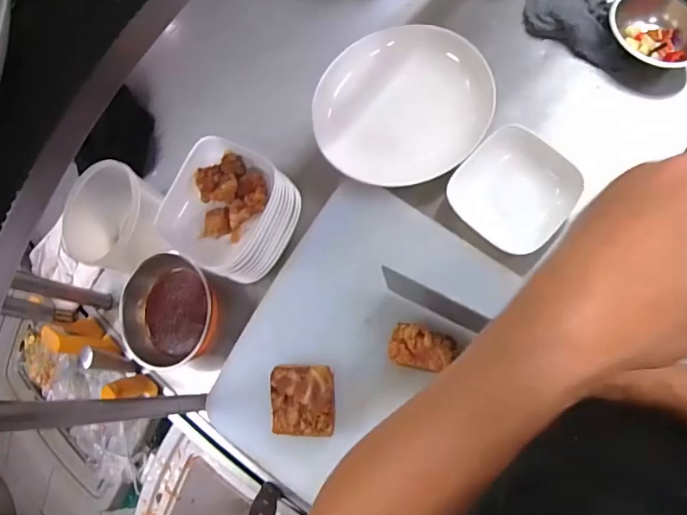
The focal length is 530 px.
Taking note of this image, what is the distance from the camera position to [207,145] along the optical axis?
688 millimetres

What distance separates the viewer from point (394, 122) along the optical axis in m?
0.699

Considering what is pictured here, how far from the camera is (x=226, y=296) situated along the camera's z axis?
0.793 meters

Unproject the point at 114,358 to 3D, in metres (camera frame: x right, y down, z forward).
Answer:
(-0.349, 0.132, 0.722)

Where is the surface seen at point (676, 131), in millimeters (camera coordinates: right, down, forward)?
(482, -202, 666)

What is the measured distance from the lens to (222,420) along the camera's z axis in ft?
2.299

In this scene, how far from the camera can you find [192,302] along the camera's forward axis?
0.762 metres

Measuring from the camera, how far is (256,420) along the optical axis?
0.689 m

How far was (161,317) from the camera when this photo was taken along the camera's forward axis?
2.493ft

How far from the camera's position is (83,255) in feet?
2.766

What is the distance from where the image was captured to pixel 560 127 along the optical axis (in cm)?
69.3

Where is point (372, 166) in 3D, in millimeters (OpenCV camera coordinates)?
(34, -118, 696)
